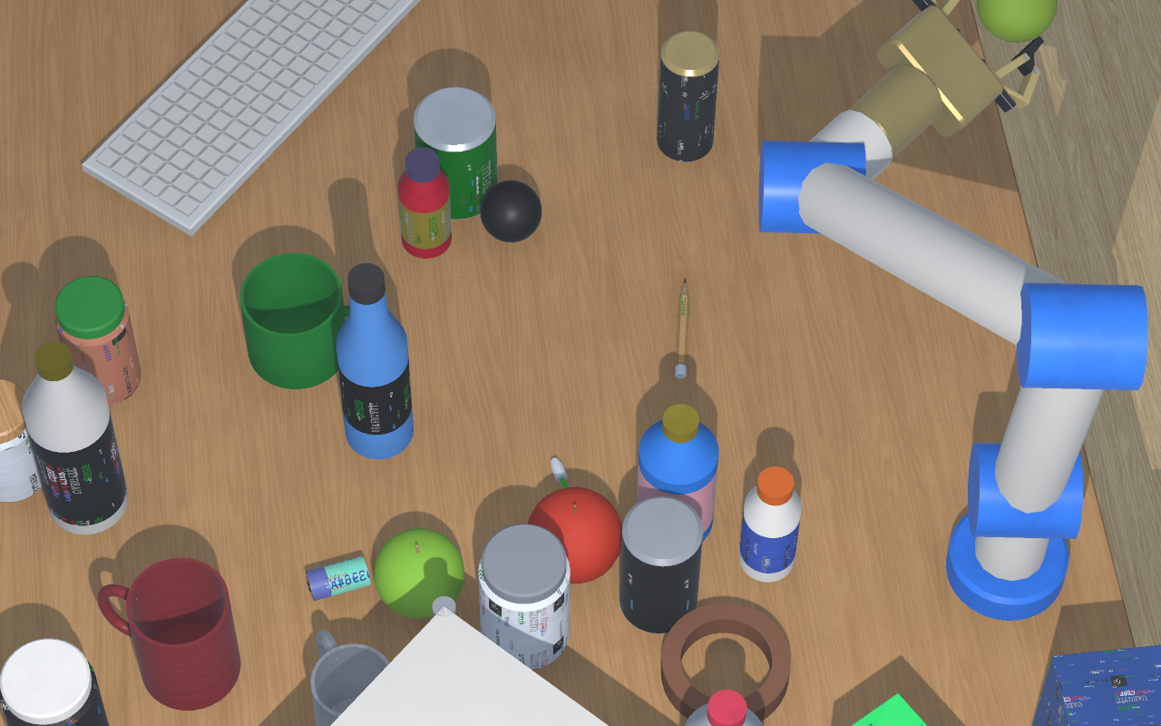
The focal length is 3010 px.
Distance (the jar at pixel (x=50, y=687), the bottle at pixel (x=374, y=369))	1.2 ft
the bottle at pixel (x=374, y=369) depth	8.2 ft
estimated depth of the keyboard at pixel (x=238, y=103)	9.3 ft
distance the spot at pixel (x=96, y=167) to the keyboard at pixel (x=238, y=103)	0.5 ft
